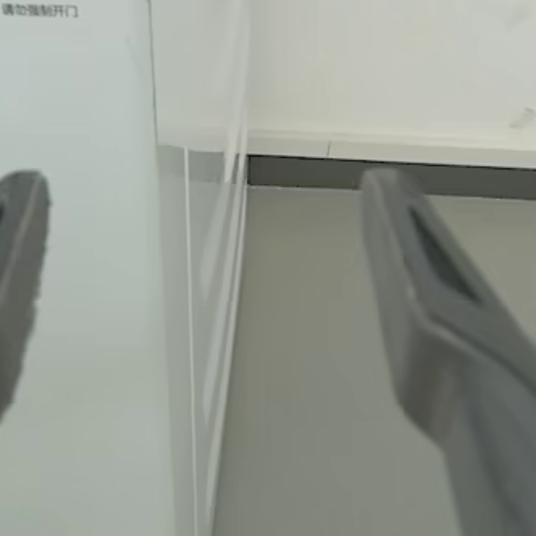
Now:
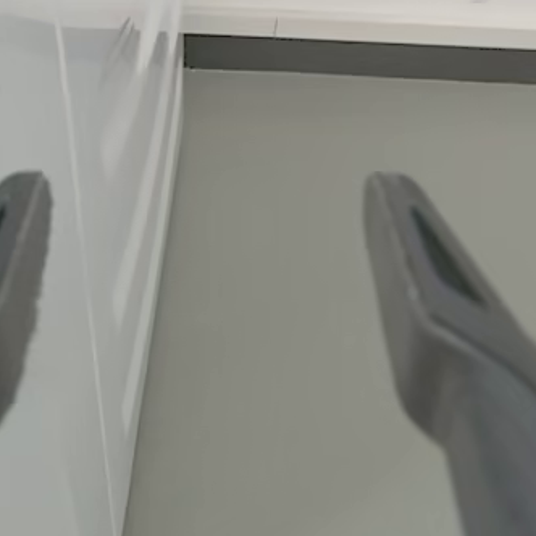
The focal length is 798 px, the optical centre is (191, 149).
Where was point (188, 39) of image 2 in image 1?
[251, 159]
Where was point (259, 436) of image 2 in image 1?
[324, 530]
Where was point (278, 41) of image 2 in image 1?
[332, 162]
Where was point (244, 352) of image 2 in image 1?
[309, 452]
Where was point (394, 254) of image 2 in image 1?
on the gripper
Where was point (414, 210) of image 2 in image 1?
on the gripper
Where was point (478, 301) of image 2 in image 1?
on the gripper
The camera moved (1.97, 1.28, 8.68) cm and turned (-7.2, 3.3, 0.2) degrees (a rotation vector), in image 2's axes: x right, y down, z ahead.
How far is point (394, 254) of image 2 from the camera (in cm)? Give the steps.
Match in image 1: it moves with the camera, so can't triangulate
Depth ≈ 9.6 cm
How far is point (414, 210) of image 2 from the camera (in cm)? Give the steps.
Match in image 1: it moves with the camera, so can't triangulate
Depth ≈ 10.0 cm
